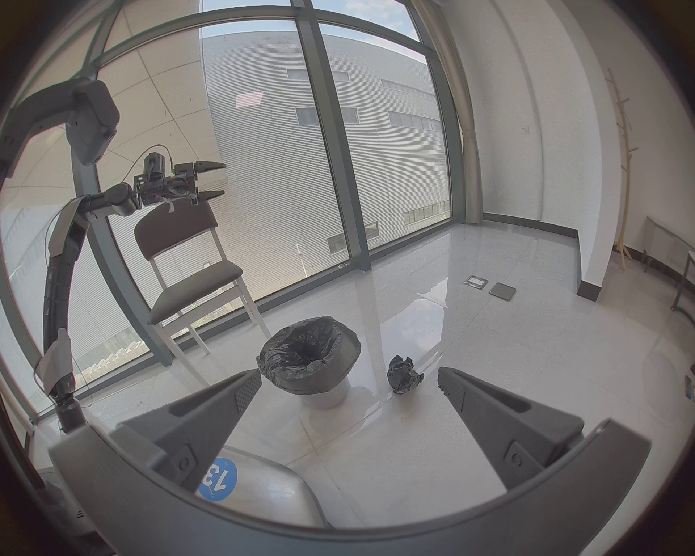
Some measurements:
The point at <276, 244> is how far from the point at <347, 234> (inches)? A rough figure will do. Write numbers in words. Twenty inches
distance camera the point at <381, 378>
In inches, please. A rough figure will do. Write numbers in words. Twenty-four inches
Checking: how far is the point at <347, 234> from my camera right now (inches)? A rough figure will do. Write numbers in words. Fifty-three inches
